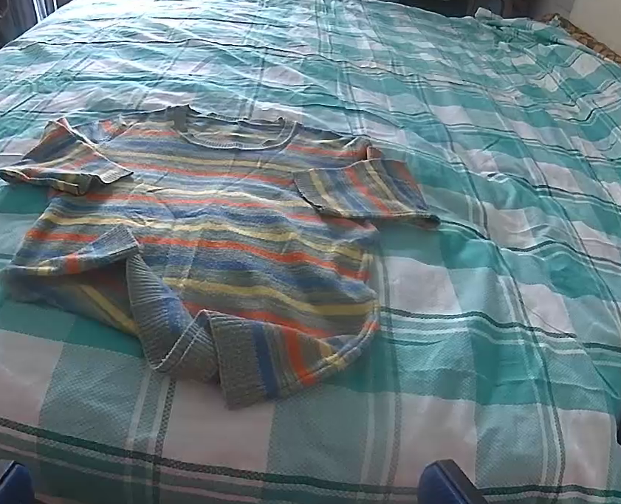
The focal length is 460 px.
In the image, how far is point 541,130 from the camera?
0.881 meters

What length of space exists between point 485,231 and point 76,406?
1.702ft

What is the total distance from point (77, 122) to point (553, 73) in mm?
1221

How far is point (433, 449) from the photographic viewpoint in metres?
0.321

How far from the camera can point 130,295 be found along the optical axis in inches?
13.59

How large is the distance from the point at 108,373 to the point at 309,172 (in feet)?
1.193

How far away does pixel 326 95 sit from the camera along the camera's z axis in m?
0.790

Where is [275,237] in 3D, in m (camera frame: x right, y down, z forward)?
(-0.035, -0.015, 0.455)

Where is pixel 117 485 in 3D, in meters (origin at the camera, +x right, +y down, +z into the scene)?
(-0.140, 0.173, 0.281)

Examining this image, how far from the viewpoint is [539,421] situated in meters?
0.348

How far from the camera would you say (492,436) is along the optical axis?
33.4 cm

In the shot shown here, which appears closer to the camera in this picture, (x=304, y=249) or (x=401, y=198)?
(x=304, y=249)

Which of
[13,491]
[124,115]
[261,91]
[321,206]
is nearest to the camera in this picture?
[13,491]

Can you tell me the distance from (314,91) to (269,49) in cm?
24.1

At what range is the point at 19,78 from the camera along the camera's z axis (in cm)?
74.1

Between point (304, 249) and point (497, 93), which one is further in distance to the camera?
point (497, 93)

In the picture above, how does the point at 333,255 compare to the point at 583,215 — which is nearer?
the point at 333,255

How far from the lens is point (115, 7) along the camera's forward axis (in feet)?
3.894

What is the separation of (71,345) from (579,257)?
0.629m

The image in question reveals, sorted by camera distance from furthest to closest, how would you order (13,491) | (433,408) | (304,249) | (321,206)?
(321,206)
(304,249)
(433,408)
(13,491)

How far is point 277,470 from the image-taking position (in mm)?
298

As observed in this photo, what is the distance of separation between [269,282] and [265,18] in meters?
1.033

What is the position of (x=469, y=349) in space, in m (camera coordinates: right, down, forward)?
(0.147, 0.082, 0.390)
